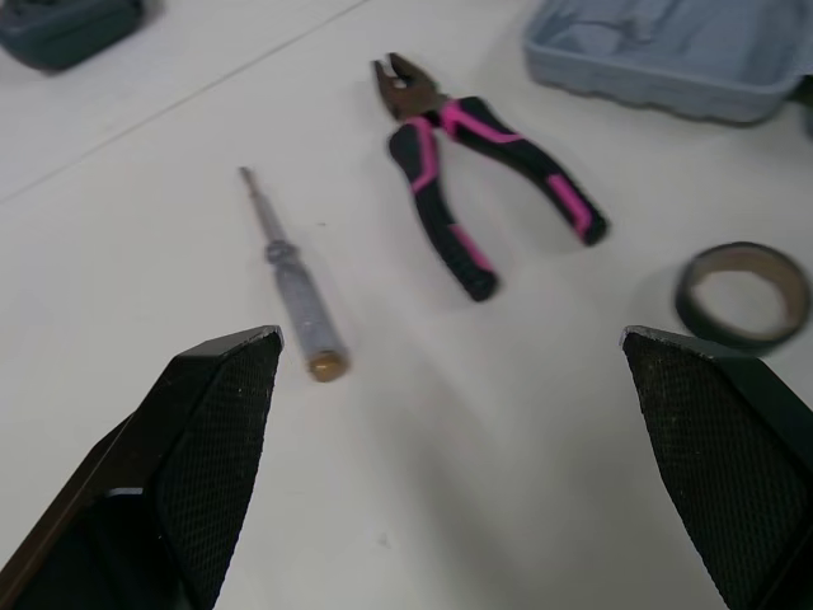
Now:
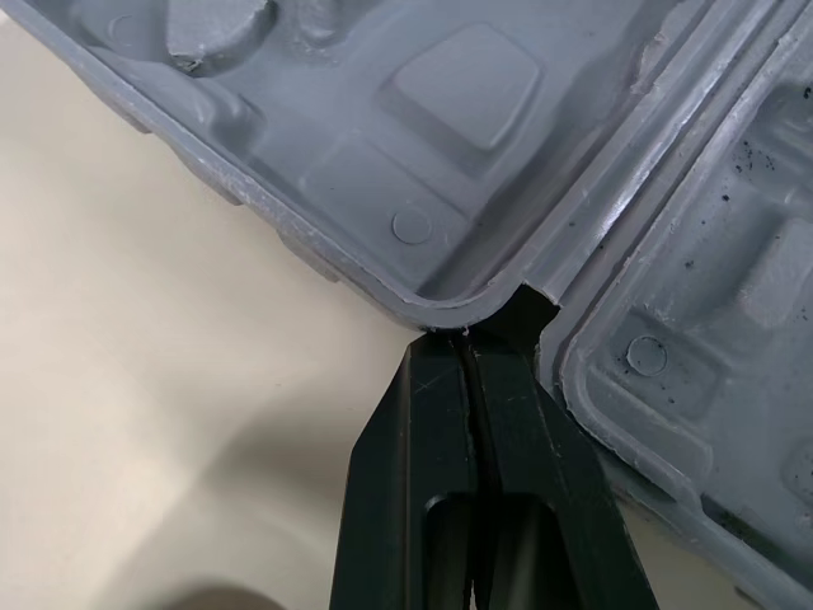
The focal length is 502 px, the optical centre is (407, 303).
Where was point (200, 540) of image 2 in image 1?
[740, 228]
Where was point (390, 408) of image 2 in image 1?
on the gripper
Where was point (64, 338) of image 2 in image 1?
[659, 148]
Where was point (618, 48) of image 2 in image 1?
out of view
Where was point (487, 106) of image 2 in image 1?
out of view
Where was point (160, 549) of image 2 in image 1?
[720, 228]
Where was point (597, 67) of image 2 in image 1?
out of view
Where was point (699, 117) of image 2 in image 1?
out of view
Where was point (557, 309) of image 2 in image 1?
out of view
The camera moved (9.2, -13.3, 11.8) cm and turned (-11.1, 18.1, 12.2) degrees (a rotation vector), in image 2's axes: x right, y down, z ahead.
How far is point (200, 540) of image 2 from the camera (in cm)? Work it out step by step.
Match in image 1: (740, 228)
Lens distortion: small
Without the rotation = (740, 228) rotated by (11.1, -18.1, -12.2) degrees = (528, 93)
Parallax in y = 93 − 540 = -447 px
Pixels from centre = 93 − 303 = -210 px
Depth = (focal length × move down − pixels from centre × move ahead) ÷ parallax = (502 × (-13.3) − (-210) × 11.8) ÷ (-447) = (-6676.6 − (-2478)) ÷ (-447) = -4198.6 ÷ (-447) = 9.4 cm
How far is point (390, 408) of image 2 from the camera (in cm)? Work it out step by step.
Match in image 1: it moves with the camera, so can't triangulate
Depth by eye ≈ 7.0 cm
